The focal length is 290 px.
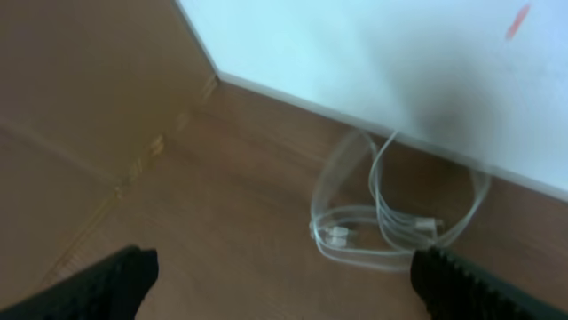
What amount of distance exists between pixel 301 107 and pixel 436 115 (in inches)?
6.94

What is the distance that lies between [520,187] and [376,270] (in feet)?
0.560

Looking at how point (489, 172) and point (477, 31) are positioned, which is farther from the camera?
point (489, 172)

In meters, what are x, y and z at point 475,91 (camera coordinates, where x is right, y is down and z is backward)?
(0.159, -0.058, -0.240)

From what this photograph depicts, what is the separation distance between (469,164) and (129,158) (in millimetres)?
423

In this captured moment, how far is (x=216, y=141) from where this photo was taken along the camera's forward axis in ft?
1.334

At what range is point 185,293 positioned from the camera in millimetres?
312

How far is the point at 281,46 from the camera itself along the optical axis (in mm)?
333

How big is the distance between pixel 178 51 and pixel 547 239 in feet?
1.531

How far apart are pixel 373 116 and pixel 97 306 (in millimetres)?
325

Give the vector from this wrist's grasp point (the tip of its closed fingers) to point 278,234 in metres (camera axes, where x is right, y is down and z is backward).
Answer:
(-0.008, 0.048, -0.227)

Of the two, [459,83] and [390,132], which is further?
[390,132]

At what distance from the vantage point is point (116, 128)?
1.190 feet

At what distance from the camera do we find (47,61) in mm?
280

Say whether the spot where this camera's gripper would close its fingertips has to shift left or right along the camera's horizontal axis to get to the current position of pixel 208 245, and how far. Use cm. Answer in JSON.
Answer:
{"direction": "left", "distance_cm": 8.9}

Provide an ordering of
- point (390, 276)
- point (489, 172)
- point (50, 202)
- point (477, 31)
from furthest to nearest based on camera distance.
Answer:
point (50, 202), point (489, 172), point (390, 276), point (477, 31)

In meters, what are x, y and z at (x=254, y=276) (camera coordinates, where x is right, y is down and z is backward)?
(-0.034, 0.122, -0.305)

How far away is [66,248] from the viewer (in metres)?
0.370

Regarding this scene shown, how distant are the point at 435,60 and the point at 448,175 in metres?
0.137

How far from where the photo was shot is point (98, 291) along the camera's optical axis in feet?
0.237

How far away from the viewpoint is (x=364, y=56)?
0.905ft

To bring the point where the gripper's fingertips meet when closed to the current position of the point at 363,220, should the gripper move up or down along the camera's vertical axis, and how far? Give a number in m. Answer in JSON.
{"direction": "down", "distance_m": 0.030}

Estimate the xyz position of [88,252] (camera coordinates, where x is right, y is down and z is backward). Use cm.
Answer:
(-25.2, 11.8, -36.4)

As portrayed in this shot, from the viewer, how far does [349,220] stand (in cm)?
31.2

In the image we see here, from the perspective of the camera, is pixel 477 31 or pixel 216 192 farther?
pixel 216 192

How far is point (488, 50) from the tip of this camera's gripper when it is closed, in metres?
0.216

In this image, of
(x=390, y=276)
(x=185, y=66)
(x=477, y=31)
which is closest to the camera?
(x=477, y=31)
